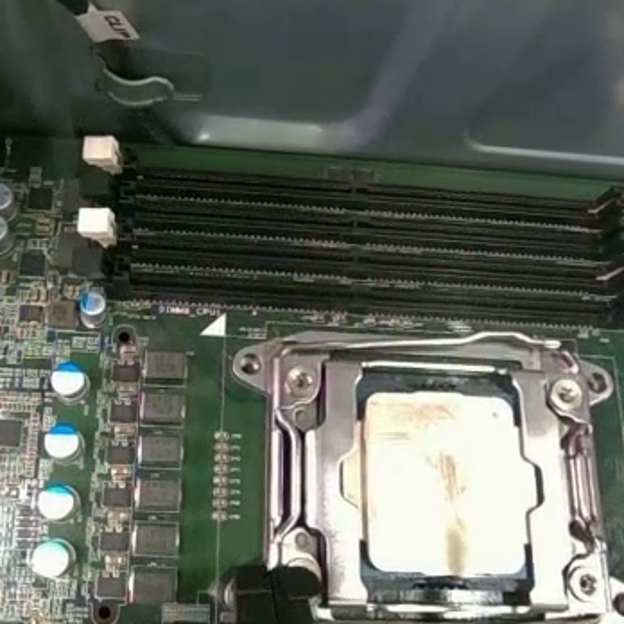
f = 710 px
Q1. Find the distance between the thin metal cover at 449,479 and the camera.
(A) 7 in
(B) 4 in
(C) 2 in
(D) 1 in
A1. (A)

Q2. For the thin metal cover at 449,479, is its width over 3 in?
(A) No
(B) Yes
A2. (A)

